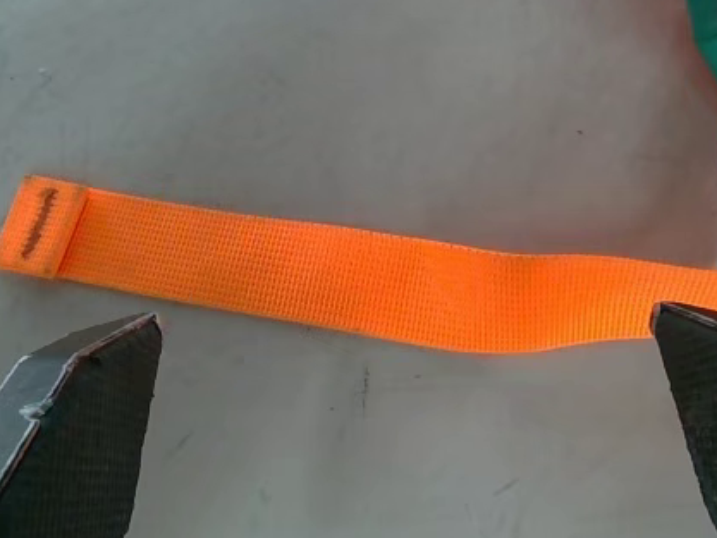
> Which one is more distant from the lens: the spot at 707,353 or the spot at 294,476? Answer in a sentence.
My answer is the spot at 294,476.
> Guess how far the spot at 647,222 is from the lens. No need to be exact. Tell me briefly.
Looks like 15 cm.
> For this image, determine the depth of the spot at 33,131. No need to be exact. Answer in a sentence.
The spot at 33,131 sits about 15 cm away.
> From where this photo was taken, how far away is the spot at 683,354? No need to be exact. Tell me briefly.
About 10 cm.
